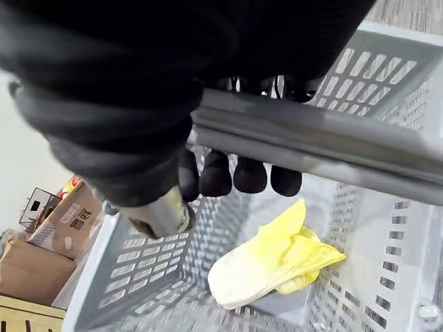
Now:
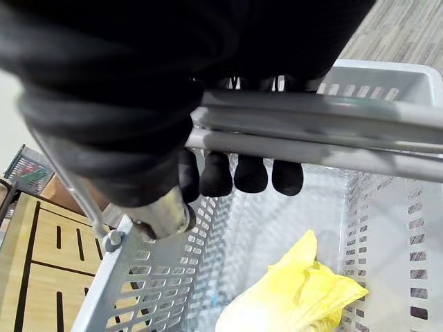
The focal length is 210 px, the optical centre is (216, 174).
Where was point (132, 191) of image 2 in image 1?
on the gripper
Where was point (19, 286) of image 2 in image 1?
out of view
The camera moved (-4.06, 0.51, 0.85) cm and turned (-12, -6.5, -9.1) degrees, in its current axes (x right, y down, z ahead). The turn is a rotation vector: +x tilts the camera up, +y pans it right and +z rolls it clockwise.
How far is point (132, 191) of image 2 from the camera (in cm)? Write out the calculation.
Match in image 1: it moves with the camera, so can't triangulate
Depth by eye ~ 6.2 cm
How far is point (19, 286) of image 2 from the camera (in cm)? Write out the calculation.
Match in image 1: out of view, so can't triangulate
Depth by eye ~ 55.6 cm
